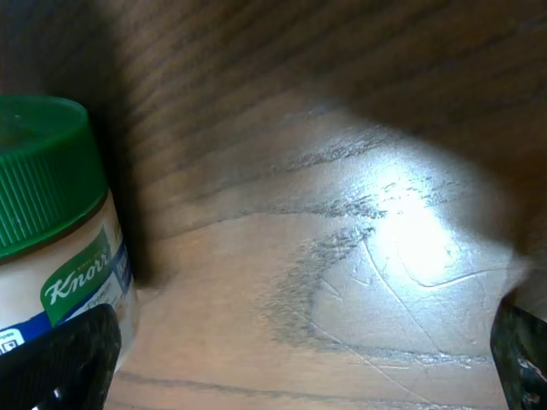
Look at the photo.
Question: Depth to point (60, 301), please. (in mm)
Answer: That's 97 millimeters.

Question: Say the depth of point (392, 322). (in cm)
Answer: It's 10.7 centimeters away.

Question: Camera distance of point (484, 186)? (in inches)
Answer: Its depth is about 3.1 inches.

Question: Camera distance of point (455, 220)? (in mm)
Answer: About 84 millimeters from the camera.

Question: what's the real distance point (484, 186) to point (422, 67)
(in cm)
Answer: Close to 2.9 centimeters.

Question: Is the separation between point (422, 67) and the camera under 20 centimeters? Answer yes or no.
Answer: yes

